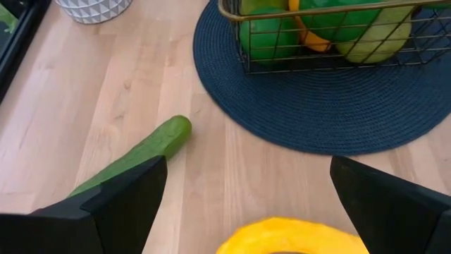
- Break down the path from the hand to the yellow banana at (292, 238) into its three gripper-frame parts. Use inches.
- Right by 1.9 in, down by 4.3 in and forward by 2.5 in
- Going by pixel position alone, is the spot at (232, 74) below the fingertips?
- No
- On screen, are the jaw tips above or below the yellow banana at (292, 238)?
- Above
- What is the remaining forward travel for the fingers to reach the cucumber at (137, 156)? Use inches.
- 5.0 in
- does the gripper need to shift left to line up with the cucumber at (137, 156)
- Yes
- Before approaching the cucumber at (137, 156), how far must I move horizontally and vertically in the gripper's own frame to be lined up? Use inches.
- Left by 4.3 in and down by 2.3 in
